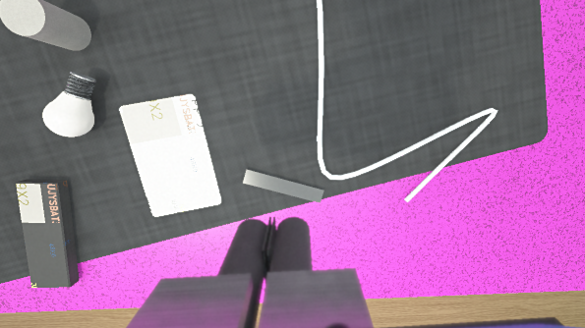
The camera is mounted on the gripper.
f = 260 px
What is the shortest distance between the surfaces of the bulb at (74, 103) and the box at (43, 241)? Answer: 0.036m.
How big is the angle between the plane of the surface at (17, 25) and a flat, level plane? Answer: 0 degrees.
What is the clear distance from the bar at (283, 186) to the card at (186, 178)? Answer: 0.020m.
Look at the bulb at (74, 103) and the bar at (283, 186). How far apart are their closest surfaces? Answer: 0.107m.
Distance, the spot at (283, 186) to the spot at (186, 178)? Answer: 0.075m.
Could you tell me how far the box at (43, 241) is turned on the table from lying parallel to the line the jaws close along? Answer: 85 degrees.
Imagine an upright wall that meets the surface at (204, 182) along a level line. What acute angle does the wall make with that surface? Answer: 90 degrees.
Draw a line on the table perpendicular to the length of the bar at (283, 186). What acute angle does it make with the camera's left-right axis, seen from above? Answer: 69 degrees.
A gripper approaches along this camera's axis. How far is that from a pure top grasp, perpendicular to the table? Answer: 11 degrees.
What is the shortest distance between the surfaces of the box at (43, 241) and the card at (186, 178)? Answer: 0.051m.
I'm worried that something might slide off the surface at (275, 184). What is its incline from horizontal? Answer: 1 degree.
